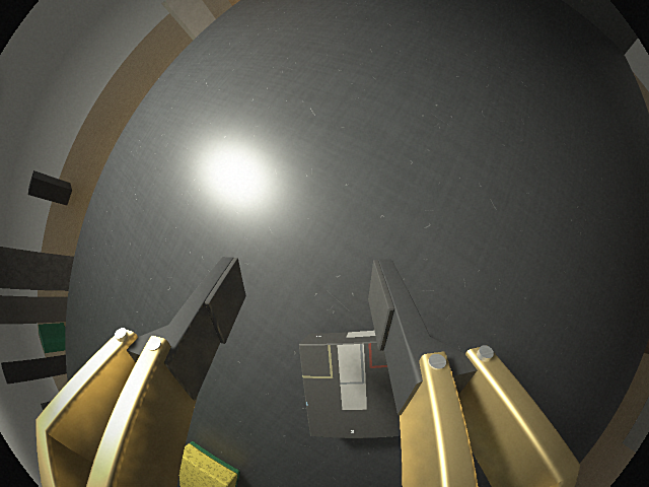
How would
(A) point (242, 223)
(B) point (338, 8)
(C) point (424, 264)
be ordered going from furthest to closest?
1. (B) point (338, 8)
2. (A) point (242, 223)
3. (C) point (424, 264)

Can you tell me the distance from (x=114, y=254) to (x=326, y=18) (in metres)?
0.451

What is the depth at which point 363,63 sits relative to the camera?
19.5 centimetres

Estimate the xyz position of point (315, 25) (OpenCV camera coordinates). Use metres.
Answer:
(-0.012, -0.295, 0.219)

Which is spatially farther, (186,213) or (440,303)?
(186,213)

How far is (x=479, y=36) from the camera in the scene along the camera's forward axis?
0.172 meters

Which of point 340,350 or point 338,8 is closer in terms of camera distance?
point 340,350

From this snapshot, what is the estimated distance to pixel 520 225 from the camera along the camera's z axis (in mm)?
148

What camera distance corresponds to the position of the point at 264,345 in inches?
7.10

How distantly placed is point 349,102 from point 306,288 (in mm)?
172

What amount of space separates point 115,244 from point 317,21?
1.401ft

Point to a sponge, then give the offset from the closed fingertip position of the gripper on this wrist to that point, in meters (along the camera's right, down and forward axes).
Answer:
(205,469), offset (-0.125, 0.238, 0.047)

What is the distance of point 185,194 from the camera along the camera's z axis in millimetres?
218

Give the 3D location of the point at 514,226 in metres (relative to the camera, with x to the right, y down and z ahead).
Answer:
(0.159, -0.014, 0.150)

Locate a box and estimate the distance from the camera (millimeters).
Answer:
(347, 387), 135 millimeters

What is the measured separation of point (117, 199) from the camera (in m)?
0.254

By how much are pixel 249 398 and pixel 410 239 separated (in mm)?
199

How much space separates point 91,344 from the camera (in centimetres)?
24.6

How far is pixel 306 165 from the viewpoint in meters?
0.192
